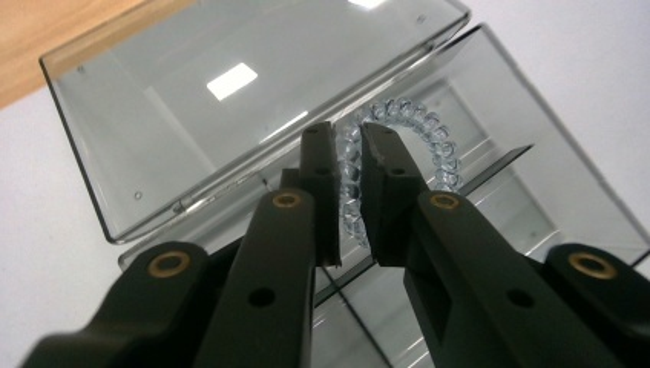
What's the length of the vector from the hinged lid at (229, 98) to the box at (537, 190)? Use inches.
It's about 7 in.
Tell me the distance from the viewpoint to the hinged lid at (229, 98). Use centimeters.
Looks like 18 cm.
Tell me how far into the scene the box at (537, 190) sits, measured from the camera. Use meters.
Depth: 0.19 m.
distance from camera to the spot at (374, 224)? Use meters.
Roughly 0.09 m from the viewpoint.
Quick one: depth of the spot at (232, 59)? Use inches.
Depth: 7 in.
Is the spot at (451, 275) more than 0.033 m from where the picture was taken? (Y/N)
Y.
